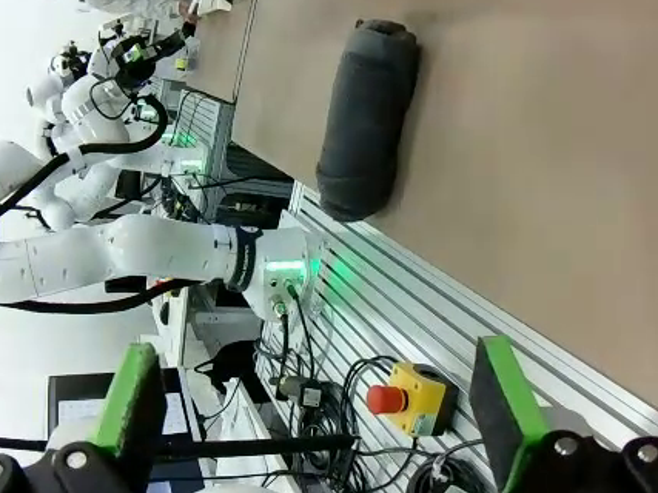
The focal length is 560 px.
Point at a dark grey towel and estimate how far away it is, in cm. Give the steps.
Pixel: (381, 57)
Edges: (345, 220), (388, 21)
Apparent span = sqrt((388 - 345)**2 + (220 - 21)**2) = 204 px
Actual span ~ 21.0 cm
Distance = focal length * actual span / apparent span = 560 * 21.0 / 204 = 57.6 cm
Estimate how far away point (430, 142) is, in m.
0.539
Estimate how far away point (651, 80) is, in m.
0.315
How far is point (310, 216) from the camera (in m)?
1.115
